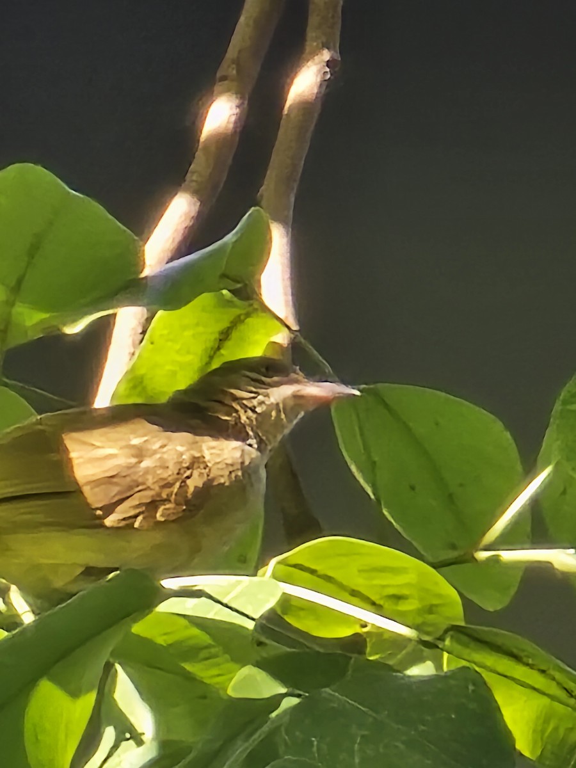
Let me know how far beyond pixel (x=19, y=297) pixel (x=240, y=401) sits along the viewing direction. (in mm) Just the number. 62
What is the distance between the camera and the sunlit branch at (x=303, y=595), in mm? Just the number. 278
Under 140 millimeters from the camera, the green leaf at (x=437, y=477)? No.
depth from camera for pixel (x=226, y=367)
(in mm) Just the number. 339
How far apart, point to point, are the green leaf at (x=437, y=477) and the sunlit branch at (x=303, y=595), in mm? Just the number. 67
how far is it pixel (x=240, y=401) to pixel (x=218, y=466)
(in mm) Just the number. 33
Depth to pixel (x=218, y=466), please. (in mm) Just the number. 311
